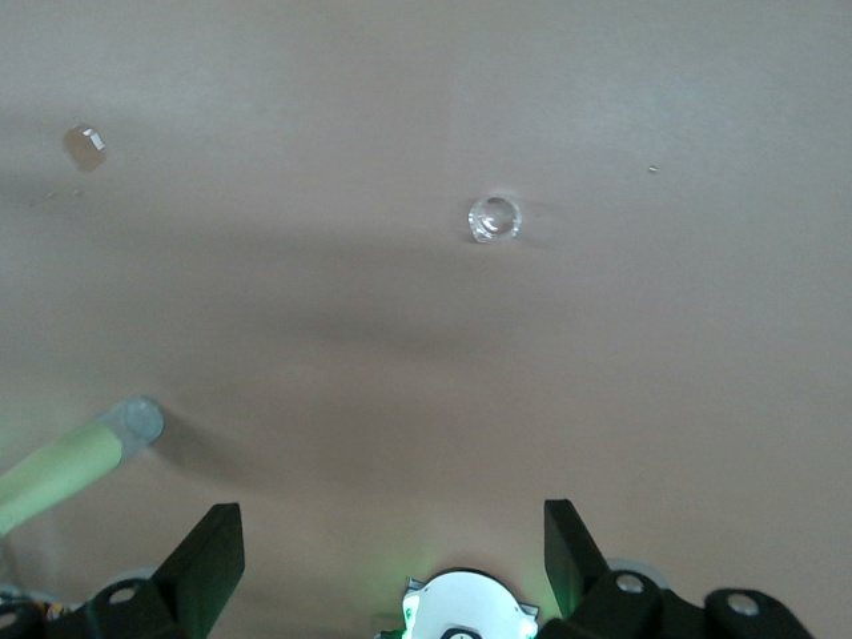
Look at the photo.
> Before the grasp: does the cup near (494, 217) fit within a 3cm grip aperture?
no
> How far does the jigger near (85, 147) lie from the point of view of this shot? (Unit: cm) A rough figure will do.
roughly 65cm
> I need the actual distance from the jigger near (85, 147) to the bottle near (72, 467), not the on-screen one. (Unit: cm) A rough figure will do.
roughly 40cm
> the depth at the bottle near (72, 467)? (Unit: cm) A rough figure will do.
roughly 61cm
